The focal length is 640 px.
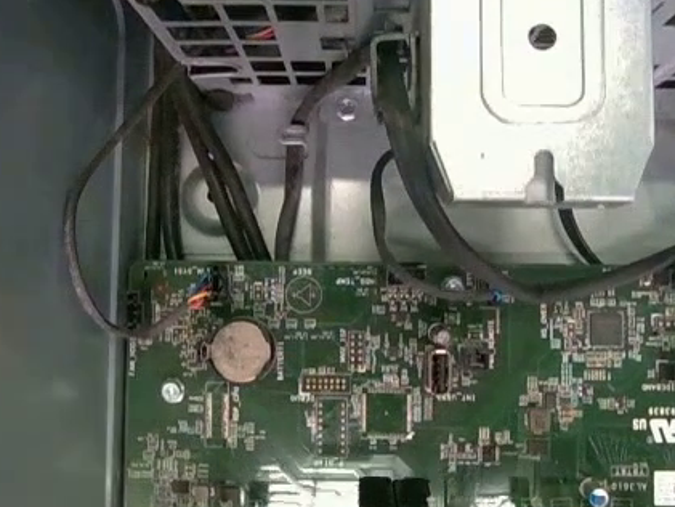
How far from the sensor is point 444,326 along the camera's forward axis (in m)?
0.210

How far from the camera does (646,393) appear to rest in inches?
8.25

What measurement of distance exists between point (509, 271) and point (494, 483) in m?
0.071

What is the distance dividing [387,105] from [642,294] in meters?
0.121

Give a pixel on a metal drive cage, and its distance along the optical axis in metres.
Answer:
(537, 28), 0.137 metres

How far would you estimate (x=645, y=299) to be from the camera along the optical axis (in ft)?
0.696

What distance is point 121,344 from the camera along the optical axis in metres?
0.217

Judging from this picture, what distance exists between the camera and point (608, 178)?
13.4cm

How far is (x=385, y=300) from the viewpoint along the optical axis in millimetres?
215

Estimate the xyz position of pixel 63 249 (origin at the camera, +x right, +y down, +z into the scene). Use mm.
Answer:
(-76, -1, 179)

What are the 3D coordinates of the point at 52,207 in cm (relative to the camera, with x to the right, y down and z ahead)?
(-7.7, -1.2, 17.3)

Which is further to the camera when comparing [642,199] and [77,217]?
[642,199]

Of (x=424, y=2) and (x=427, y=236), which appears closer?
(x=424, y=2)

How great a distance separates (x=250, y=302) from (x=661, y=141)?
0.160 meters

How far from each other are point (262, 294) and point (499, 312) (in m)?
0.081

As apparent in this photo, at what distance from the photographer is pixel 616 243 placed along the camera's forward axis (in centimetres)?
22.6

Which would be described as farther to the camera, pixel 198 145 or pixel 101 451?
pixel 198 145

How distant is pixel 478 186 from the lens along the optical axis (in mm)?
135
